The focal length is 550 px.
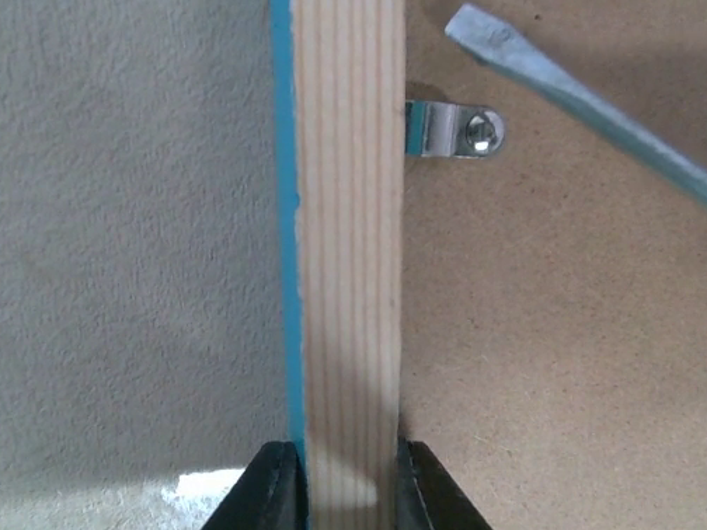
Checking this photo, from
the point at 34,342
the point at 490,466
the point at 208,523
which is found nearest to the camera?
the point at 208,523

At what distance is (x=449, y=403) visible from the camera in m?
0.100

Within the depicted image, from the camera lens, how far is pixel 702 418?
0.114 meters

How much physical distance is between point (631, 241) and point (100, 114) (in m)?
0.093

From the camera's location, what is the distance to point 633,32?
9.4 cm

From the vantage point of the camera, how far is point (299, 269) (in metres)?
0.071

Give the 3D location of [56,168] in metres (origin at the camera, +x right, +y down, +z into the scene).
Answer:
(-0.044, -0.014, 0.080)

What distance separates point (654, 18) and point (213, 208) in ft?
0.264

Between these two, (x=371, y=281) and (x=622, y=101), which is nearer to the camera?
(x=371, y=281)

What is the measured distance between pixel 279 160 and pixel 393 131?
0.022 metres

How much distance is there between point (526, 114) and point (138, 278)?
69 millimetres

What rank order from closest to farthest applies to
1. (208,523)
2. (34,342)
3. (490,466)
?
(208,523) → (34,342) → (490,466)

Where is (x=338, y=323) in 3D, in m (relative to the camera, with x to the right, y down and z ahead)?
(-0.002, 0.008, 0.072)

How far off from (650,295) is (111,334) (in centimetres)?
9.7

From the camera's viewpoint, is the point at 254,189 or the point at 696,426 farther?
the point at 696,426

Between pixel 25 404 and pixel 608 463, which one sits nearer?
pixel 25 404

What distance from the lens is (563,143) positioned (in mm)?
95

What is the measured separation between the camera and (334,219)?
0.070 meters

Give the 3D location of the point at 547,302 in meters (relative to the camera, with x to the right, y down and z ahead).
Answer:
(0.035, 0.007, 0.099)

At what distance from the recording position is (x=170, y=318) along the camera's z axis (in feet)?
0.293

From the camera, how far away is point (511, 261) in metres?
0.097

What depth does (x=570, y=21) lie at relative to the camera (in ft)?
0.298

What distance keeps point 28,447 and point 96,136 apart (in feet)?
0.173
